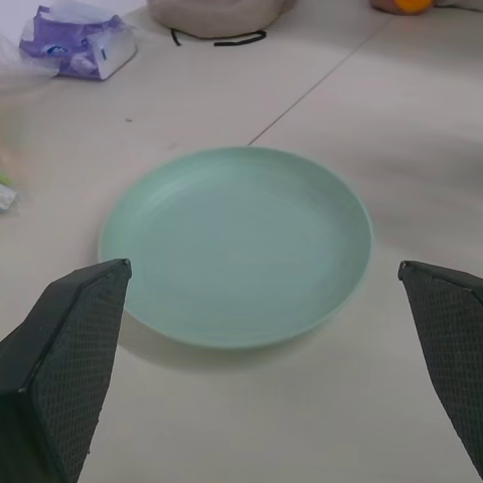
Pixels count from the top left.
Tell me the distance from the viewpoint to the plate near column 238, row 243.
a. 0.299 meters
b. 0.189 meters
a.
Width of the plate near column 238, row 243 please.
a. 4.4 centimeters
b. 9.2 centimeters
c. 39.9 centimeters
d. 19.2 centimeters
d.
